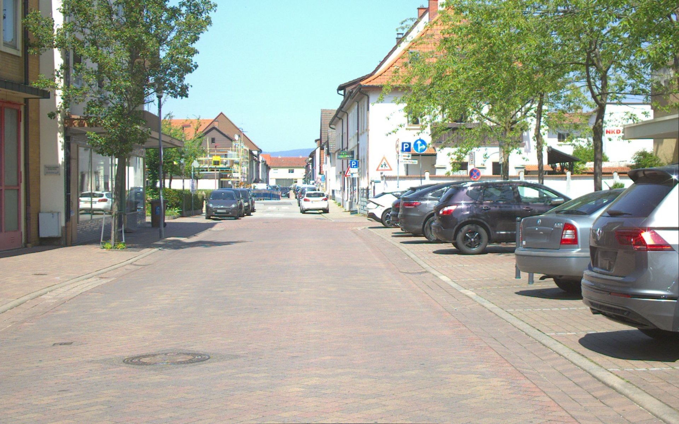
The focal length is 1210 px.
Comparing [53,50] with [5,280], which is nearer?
[5,280]

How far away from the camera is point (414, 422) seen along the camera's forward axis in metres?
7.91

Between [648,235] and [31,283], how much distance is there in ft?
41.1

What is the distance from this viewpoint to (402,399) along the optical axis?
28.2 ft

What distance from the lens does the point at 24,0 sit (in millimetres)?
28948

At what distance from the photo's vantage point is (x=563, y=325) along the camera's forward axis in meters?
13.2

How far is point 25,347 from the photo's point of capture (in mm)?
12250

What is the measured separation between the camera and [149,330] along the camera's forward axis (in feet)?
43.4

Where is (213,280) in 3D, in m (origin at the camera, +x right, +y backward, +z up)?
(-2.06, -20.17, -1.20)

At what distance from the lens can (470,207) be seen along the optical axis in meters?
26.6

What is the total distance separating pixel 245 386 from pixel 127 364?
71.2 inches

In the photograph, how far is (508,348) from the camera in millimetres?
11709

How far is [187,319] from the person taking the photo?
1429 cm

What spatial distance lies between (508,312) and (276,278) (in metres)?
6.13

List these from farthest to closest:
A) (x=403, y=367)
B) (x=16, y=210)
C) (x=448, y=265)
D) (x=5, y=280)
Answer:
1. (x=16, y=210)
2. (x=448, y=265)
3. (x=5, y=280)
4. (x=403, y=367)

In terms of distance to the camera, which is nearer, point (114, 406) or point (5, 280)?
point (114, 406)

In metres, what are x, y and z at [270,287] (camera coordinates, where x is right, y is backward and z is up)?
(-1.02, -18.45, -1.21)

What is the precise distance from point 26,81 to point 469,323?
18039 millimetres

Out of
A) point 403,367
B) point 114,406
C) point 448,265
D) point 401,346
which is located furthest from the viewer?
point 448,265

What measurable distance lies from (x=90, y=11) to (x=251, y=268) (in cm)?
1001

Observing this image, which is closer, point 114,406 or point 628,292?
point 114,406

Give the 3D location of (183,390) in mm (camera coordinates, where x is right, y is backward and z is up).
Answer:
(-1173, -9228, -1385)

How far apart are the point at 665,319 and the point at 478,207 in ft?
56.2
